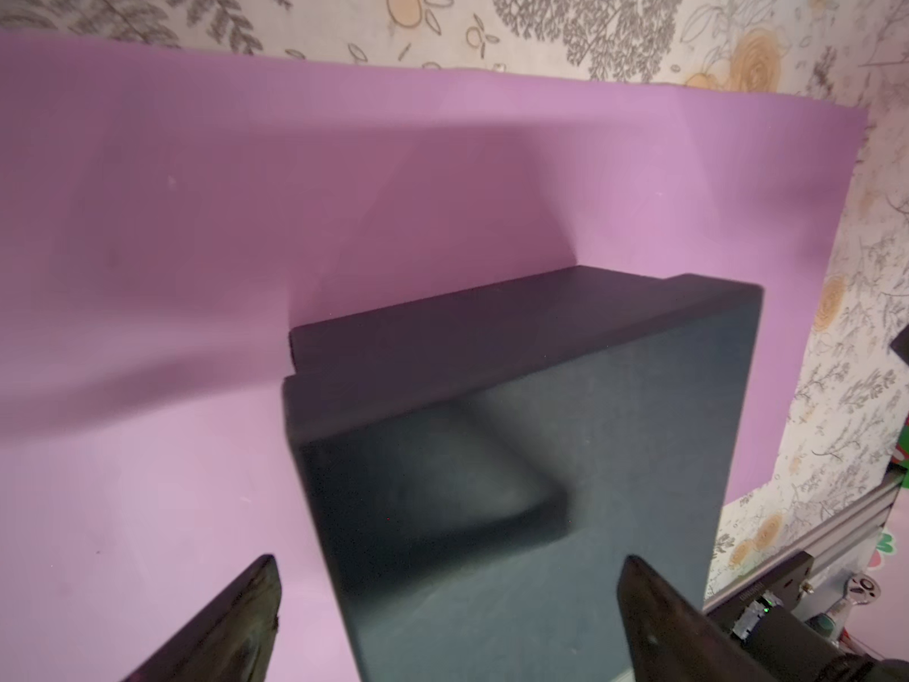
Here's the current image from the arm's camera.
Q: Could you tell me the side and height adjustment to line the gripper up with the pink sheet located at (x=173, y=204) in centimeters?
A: Go 7.8 cm to the left and 7.5 cm up.
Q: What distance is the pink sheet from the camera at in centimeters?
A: Maybe 11.0 cm.
